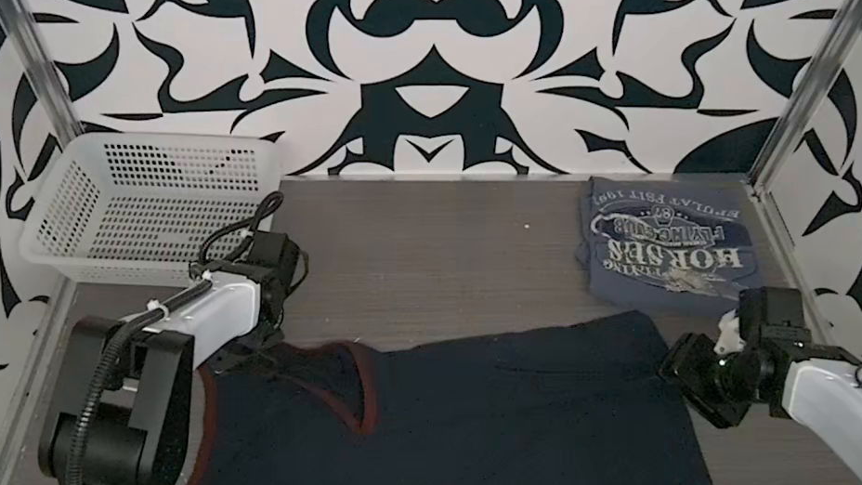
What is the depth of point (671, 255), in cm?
110.8
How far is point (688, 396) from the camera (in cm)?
84.1
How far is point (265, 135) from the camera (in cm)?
121.5
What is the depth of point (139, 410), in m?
0.521
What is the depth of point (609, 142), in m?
1.248
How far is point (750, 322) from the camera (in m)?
0.759
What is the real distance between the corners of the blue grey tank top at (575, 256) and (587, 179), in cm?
16.5
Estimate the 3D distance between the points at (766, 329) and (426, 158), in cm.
66.7
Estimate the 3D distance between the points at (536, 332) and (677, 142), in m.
0.456
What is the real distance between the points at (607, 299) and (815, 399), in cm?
46.3
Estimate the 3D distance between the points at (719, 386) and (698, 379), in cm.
3.7
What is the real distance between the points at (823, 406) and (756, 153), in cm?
76.3
